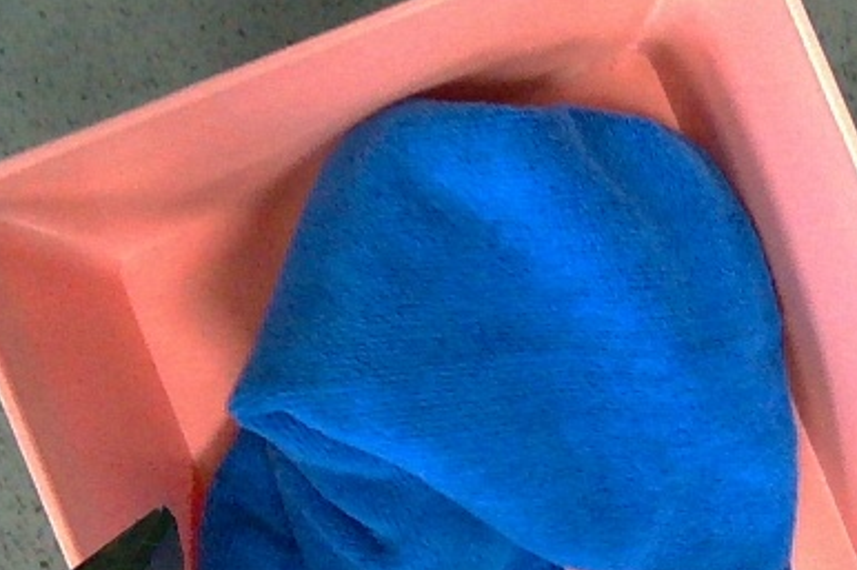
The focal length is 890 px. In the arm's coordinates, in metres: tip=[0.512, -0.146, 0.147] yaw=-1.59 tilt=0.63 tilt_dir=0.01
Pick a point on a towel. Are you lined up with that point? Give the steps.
Towel: at (518, 431)
Spot straight below the gripper: (492, 470)
Error right in the picture ≈ 0.009 m
Error up in the picture ≈ 0.012 m
Picture right, in the arm's axes = (cos(yaw), sin(yaw)) = (cos(-1.59), sin(-1.59)) = (-0.019, -1.000)
Picture up, in the arm's axes = (-sin(yaw), cos(yaw)) = (1.000, -0.019)
Move = error right × picture right + error up × picture up = 0.009 × (-0.019, -1.000) + 0.012 × (1.000, -0.019) = (0.012, -0.009) m
New position = tip + move = (0.512, -0.146) + (0.012, -0.009) = (0.524, -0.155) m
Distance to move = √(0.012² + (-0.009)²) = 0.015 m
Lined up (within 0.02 m)? 0.015 < 0.02, so yes
